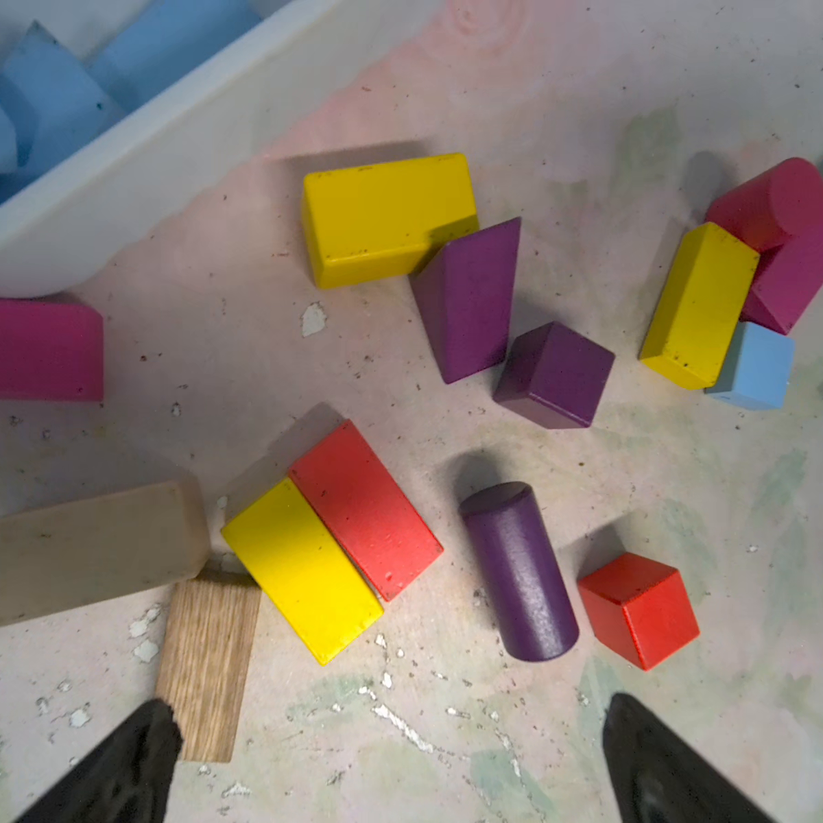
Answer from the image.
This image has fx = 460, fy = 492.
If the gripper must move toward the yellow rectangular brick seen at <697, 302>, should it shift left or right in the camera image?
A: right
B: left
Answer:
A
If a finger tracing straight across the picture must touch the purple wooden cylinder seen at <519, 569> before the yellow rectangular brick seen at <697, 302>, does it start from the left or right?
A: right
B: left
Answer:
B
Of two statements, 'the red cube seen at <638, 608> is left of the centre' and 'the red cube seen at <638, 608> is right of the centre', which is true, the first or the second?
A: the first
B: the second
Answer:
B
